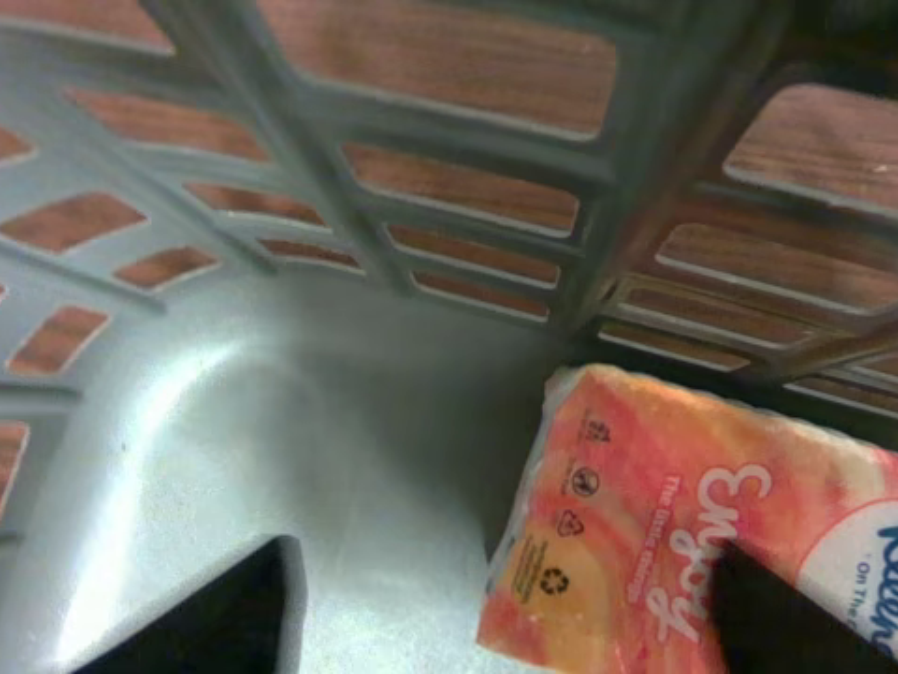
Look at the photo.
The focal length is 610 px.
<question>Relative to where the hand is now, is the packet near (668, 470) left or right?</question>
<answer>right</answer>
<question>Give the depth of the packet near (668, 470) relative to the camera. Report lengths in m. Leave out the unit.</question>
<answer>0.105</answer>
